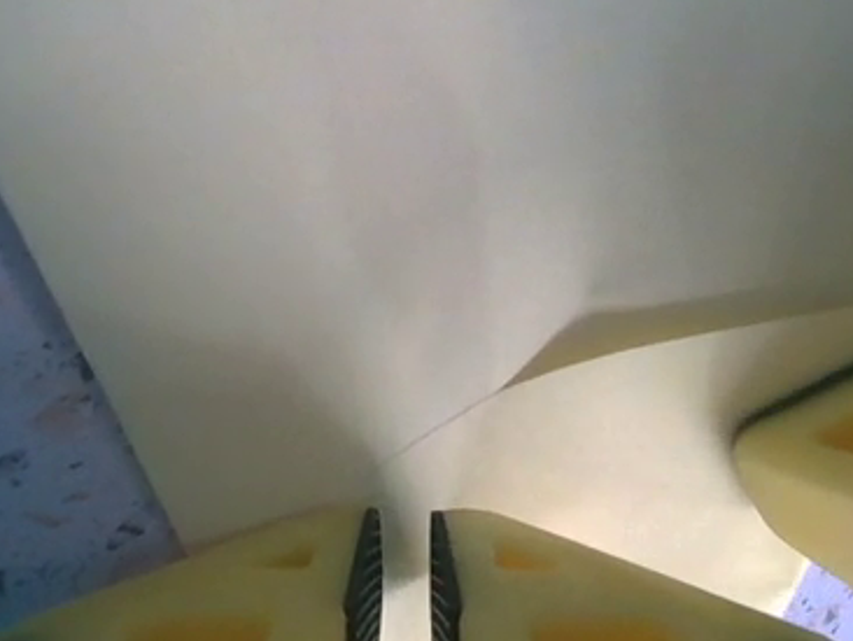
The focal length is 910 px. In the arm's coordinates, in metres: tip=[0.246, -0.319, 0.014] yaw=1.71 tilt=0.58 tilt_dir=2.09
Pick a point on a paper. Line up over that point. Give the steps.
Paper: pixel (416, 82)
Spot straight below the gripper: (396, 545)
Error right in the picture ≈ 0.002 m
Error up in the picture ≈ 0.048 m
Picture right, in the arm's axes = (cos(yaw), sin(yaw)) = (cos(1.71), sin(1.71)) = (-0.139, 0.990)
Picture up, in the arm's axes = (-sin(yaw), cos(yaw)) = (-0.990, -0.139)
Move = error right × picture right + error up × picture up = 0.002 × (-0.139, 0.990) + 0.048 × (-0.990, -0.139) = (-0.048, -0.005) m
Goal = tip + move = (0.246, -0.319) + (-0.048, -0.005) = (0.198, -0.324) m
Distance to move = √((-0.048)² + (-0.005)²) = 0.048 m
Lined up before the move (within 0.02 m)? 0.048 ≥ 0.02, so no
